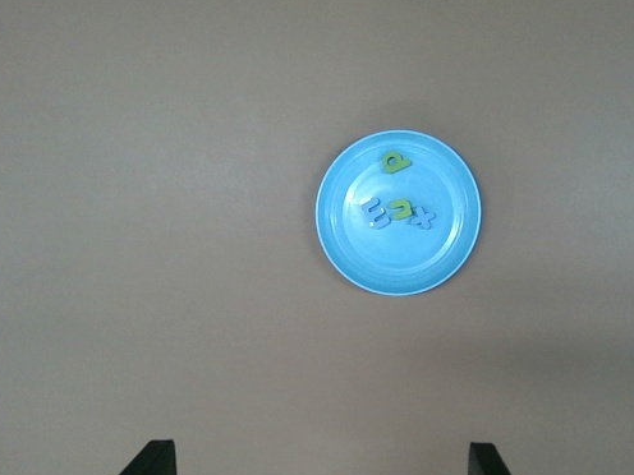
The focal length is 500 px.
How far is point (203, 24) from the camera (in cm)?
61.1
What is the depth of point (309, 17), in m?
0.601
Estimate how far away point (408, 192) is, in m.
0.613
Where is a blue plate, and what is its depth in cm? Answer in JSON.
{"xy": [427, 258], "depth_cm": 62.0}
